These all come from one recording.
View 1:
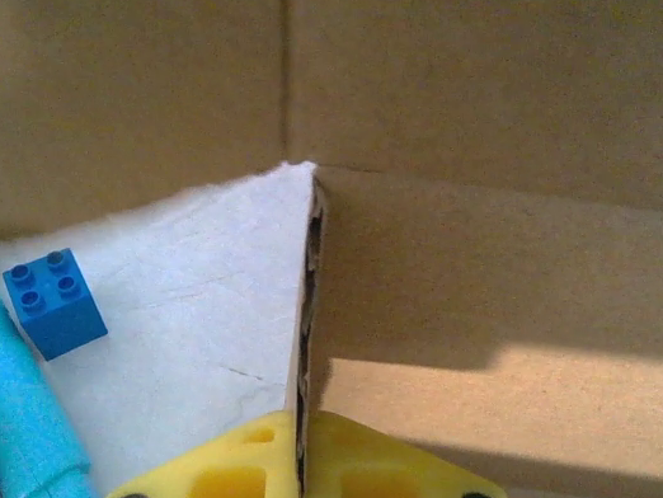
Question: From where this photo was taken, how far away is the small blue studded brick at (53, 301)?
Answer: about 8.5 inches

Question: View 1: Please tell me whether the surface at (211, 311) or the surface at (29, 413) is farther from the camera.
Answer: the surface at (211, 311)

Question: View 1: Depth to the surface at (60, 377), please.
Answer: about 9.2 inches

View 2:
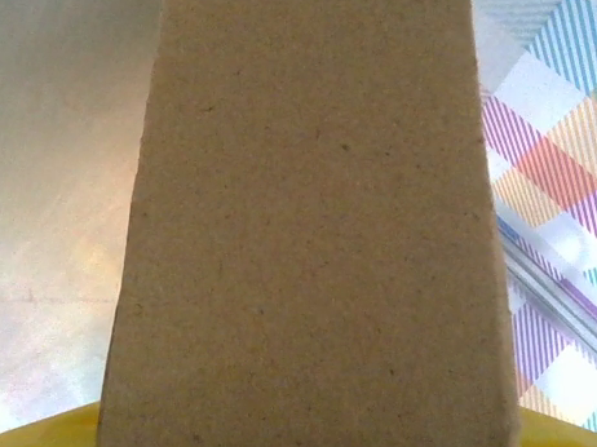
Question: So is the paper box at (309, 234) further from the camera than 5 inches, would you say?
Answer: no

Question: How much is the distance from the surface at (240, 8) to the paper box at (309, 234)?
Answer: about 1.4 inches

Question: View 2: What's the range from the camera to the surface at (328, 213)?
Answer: about 2.6 inches

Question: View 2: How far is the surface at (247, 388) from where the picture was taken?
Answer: about 2.3 inches

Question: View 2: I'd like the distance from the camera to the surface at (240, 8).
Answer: about 2.9 inches

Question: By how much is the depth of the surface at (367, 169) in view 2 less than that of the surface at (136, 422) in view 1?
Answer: 6.2 inches

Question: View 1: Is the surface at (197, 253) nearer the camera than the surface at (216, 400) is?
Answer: no

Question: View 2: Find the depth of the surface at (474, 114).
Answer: about 2.8 inches

